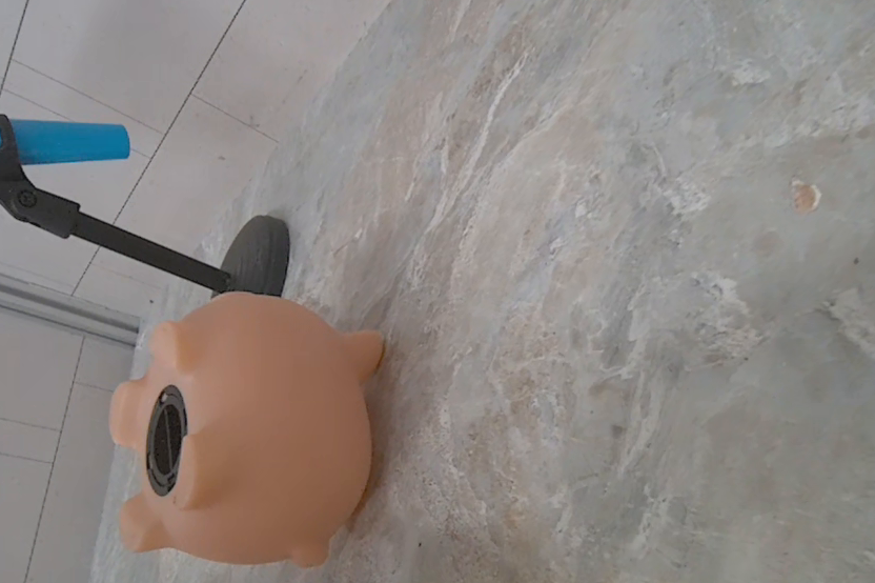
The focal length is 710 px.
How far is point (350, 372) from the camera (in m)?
0.334
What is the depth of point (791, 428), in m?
0.191
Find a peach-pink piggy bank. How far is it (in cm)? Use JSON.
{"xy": [247, 419], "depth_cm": 28.8}
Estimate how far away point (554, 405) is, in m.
0.265
